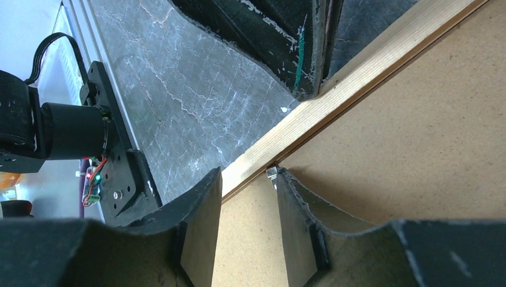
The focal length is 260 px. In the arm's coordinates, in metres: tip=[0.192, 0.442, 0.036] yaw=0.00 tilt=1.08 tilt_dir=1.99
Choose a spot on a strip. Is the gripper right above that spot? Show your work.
Strip: at (434, 15)
Going straight down, the gripper lands at: (261, 172)
Error right in the picture ≈ 0.090 m
Error up in the picture ≈ 0.064 m
Picture right, in the arm's axes = (cos(yaw), sin(yaw)) = (cos(0.00), sin(0.00)) = (1.000, 0.000)
Picture up, in the arm's axes = (-sin(yaw), cos(yaw)) = (0.000, 1.000)
Move = error right × picture right + error up × picture up = 0.090 × (1.000, 0.000) + 0.064 × (0.000, 1.000) = (0.090, 0.064) m
Target = tip + move = (0.192, 0.442) + (0.090, 0.064) = (0.282, 0.506) m
Distance to move = √(0.090² + 0.064²) = 0.110 m
Lined up (within 0.02 m)? 0.110 ≥ 0.02, so no
